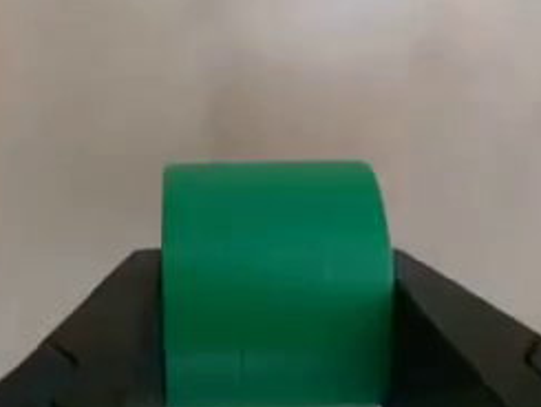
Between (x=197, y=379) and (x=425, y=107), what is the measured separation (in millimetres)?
101

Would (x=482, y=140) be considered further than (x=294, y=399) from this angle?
Yes

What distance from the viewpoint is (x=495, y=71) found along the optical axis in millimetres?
170

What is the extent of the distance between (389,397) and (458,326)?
0.061 feet

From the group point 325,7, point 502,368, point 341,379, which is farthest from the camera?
point 325,7

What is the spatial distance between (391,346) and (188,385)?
2.6 cm

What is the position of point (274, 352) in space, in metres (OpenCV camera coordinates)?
(0.000, 0.018, 0.090)

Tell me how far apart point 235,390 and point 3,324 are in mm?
92

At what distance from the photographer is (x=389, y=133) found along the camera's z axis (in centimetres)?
16.9

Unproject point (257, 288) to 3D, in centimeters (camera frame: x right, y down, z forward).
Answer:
(-0.2, 1.0, 8.9)

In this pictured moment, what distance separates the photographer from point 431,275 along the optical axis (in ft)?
0.316

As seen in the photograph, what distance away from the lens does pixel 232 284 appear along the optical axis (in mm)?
89

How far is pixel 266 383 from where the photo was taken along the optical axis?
92 mm

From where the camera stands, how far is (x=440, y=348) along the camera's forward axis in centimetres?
7.8

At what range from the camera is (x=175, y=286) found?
0.295 ft

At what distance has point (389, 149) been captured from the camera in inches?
6.70

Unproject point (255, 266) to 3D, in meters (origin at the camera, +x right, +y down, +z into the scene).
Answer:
(-0.002, 0.008, 0.090)

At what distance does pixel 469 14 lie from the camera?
16.6 centimetres

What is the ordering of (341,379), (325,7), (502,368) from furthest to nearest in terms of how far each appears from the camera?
(325,7) > (341,379) > (502,368)

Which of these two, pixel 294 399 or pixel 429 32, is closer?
pixel 294 399

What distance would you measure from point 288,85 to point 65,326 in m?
0.098

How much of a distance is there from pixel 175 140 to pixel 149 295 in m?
0.079
